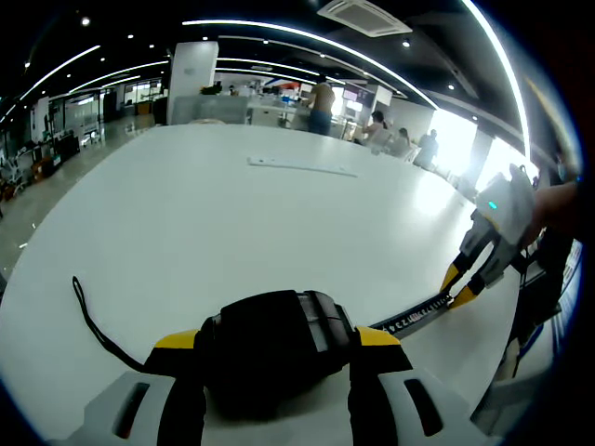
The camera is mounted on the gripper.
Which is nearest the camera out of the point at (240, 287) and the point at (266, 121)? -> The point at (240, 287).
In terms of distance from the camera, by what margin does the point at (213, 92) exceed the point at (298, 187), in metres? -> Approximately 2.70 metres.
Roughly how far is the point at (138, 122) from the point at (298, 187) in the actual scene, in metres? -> Approximately 5.01 metres.
